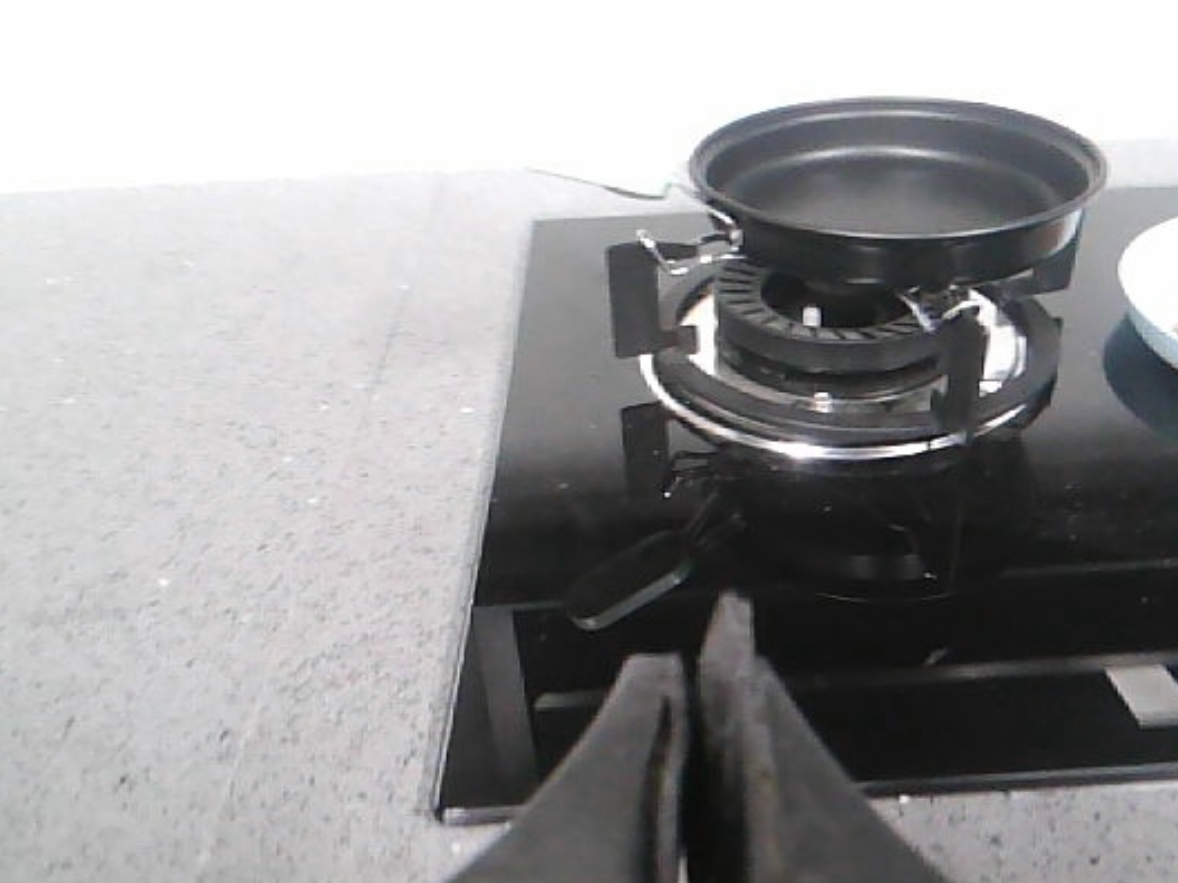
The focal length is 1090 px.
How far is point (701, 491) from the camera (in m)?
0.408
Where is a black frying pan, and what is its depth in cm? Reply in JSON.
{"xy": [873, 190], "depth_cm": 49.0}
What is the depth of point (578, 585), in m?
0.368
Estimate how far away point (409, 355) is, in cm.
51.0
